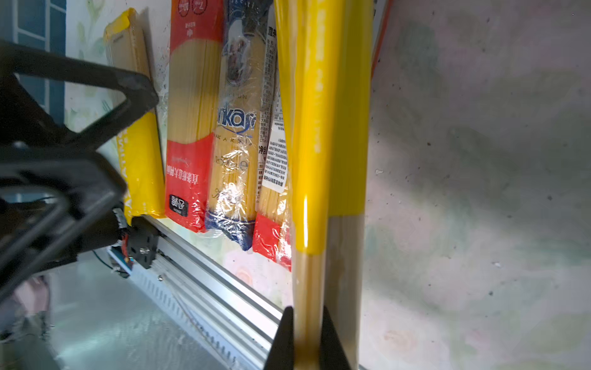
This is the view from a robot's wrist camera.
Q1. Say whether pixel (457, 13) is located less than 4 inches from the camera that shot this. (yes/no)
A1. No.

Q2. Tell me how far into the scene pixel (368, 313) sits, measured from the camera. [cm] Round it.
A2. Approximately 21 centimeters.

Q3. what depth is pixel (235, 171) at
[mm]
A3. Approximately 233 millimeters.

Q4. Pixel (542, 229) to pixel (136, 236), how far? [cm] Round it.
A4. Approximately 50 centimeters.

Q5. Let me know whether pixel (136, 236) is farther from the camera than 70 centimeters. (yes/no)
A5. No.

